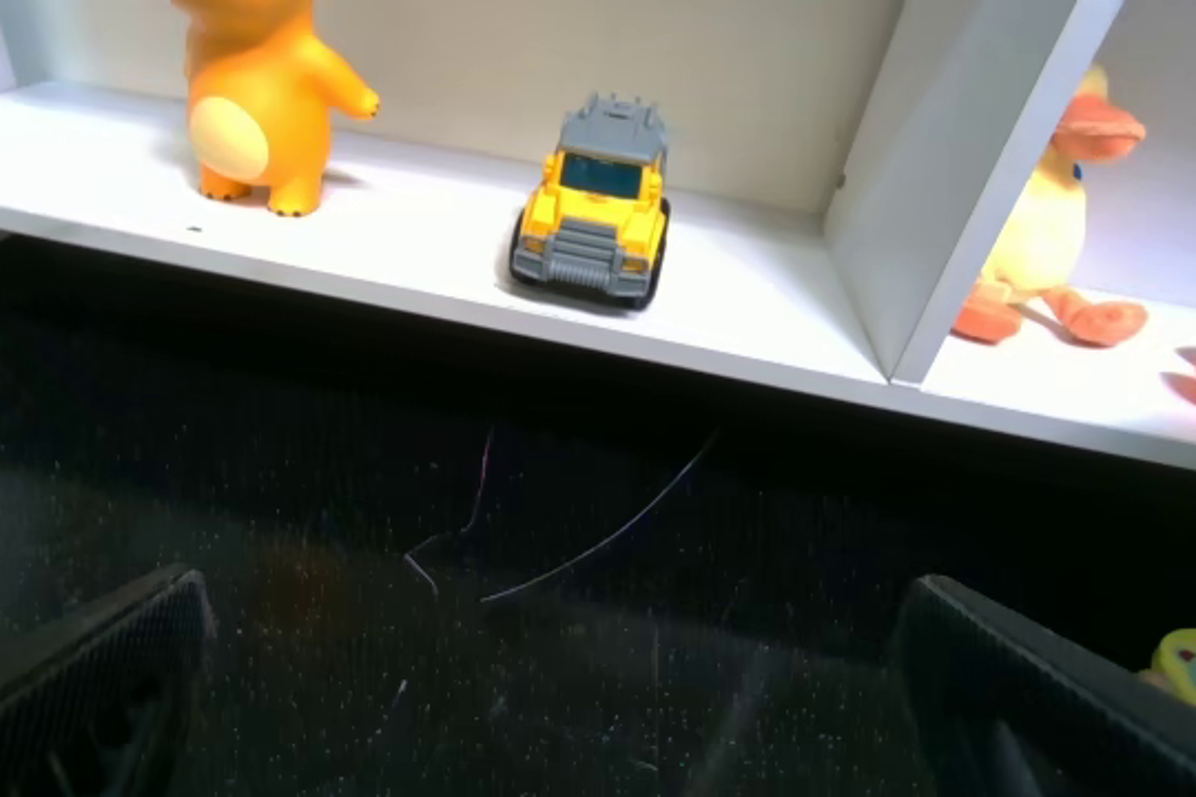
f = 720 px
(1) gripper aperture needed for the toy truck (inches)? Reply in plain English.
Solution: The toy truck is approximately 2.1 inches in width.
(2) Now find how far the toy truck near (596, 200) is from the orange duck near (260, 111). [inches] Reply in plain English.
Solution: The real-world distance between the orange duck near (260, 111) and the toy truck is approximately 6.0 inches.
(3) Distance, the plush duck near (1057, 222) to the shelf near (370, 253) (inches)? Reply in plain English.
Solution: A straight line from the plush duck near (1057, 222) to the shelf would be 12.3 inches long.
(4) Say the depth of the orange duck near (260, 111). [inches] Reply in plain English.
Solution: The camera sees the orange duck near (260, 111) at a depth of 12.2 inches.
